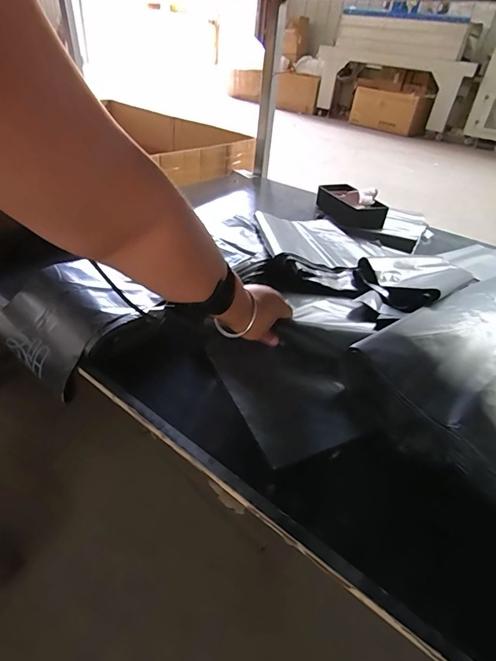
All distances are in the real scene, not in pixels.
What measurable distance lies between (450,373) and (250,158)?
1211 mm

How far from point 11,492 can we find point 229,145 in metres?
1.211

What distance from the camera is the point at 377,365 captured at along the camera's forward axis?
0.465 m

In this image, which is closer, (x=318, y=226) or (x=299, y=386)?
(x=299, y=386)

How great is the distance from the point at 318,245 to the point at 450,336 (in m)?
0.410

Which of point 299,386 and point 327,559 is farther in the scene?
point 299,386

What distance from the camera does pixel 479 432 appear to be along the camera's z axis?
16.03 inches

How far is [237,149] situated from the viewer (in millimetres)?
1374

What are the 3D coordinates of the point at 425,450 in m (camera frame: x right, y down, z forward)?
(0.205, 0.139, 0.430)

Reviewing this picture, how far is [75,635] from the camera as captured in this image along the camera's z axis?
23.10 inches

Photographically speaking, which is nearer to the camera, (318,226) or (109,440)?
(109,440)

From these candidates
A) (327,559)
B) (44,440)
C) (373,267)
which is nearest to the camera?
(327,559)

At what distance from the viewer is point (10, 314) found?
60.6cm

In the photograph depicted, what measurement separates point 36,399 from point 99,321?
0.470m

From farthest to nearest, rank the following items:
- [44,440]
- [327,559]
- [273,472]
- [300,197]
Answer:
[300,197]
[44,440]
[273,472]
[327,559]

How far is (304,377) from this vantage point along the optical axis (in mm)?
533

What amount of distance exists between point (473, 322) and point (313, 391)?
0.279 meters

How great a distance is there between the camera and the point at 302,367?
0.545 m

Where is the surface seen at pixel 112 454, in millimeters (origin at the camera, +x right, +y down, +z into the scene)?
(-310, 283, 849)

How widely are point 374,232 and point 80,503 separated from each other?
36.98 inches

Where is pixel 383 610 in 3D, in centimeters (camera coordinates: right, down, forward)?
(11.4, 23.6, 31.4)

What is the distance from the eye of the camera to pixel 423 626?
12.10 inches

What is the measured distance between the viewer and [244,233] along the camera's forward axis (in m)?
0.859
